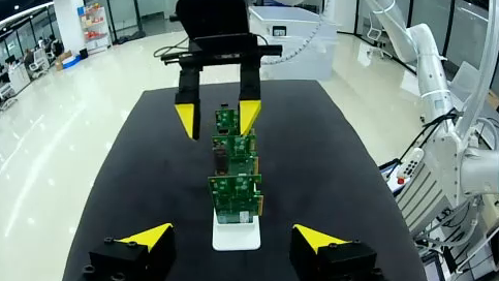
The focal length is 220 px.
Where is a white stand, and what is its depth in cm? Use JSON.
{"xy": [230, 236], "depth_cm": 34.9}
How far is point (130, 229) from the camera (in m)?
0.358
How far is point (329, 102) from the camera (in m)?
0.683
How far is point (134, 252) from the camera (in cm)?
6.8
